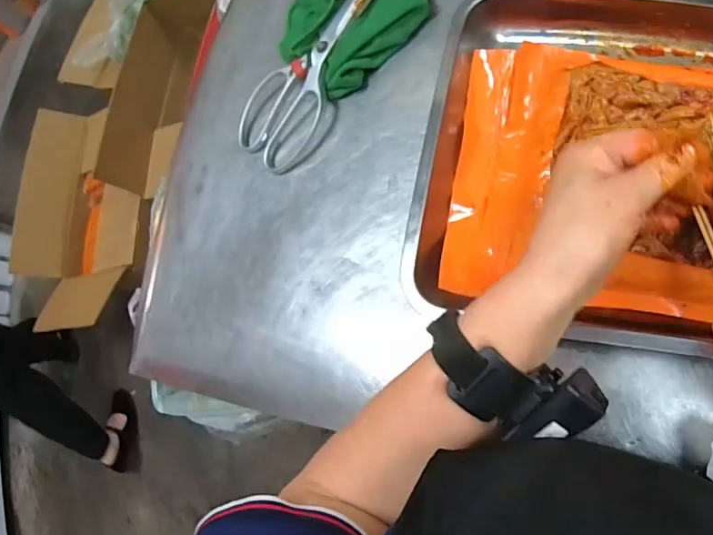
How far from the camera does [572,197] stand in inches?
10.66

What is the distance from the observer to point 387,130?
1.638ft

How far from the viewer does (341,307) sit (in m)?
0.48

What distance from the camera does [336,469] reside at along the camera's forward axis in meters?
0.30

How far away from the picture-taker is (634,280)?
0.36m

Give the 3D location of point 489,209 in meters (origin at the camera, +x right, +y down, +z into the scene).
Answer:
(0.103, -0.046, 0.432)

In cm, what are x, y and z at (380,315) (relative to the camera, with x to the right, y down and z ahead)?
(2.0, 4.0, 46.2)

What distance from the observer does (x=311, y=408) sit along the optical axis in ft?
1.59

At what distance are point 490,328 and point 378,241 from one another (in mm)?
218

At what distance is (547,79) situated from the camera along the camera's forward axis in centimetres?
42.4

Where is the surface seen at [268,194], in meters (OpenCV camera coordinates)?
(-0.088, -0.071, 0.541)

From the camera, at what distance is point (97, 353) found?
5.450 ft

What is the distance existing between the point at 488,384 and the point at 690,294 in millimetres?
177

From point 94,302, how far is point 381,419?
109.0 centimetres

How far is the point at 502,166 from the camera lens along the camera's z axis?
437 mm
